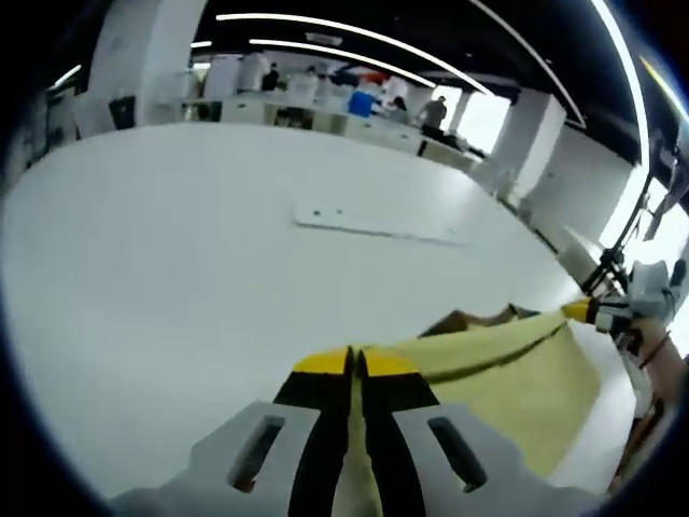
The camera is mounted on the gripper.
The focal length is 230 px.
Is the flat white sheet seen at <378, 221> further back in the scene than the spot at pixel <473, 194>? nope
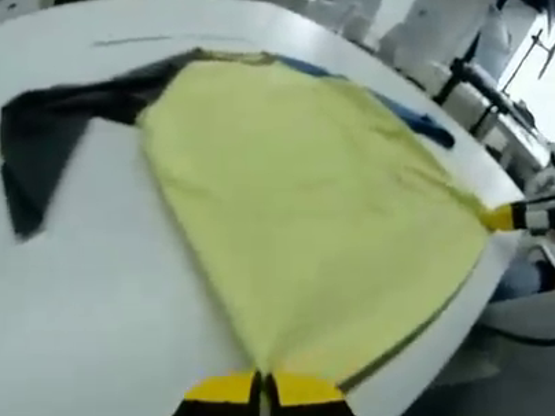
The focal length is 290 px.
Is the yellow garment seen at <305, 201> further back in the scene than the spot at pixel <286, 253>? yep
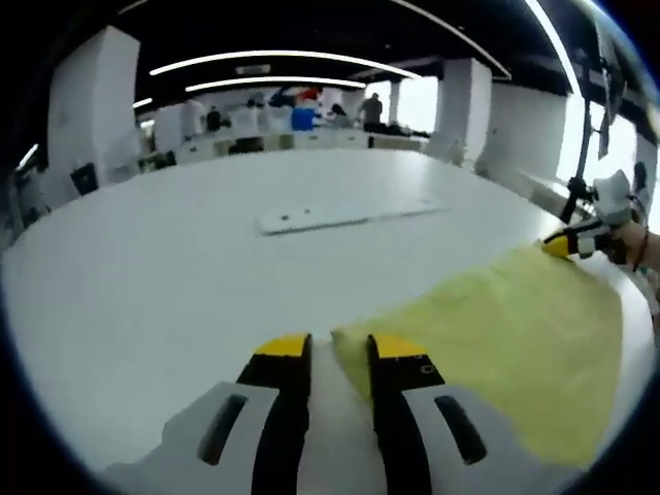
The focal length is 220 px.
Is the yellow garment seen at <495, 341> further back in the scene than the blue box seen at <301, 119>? nope
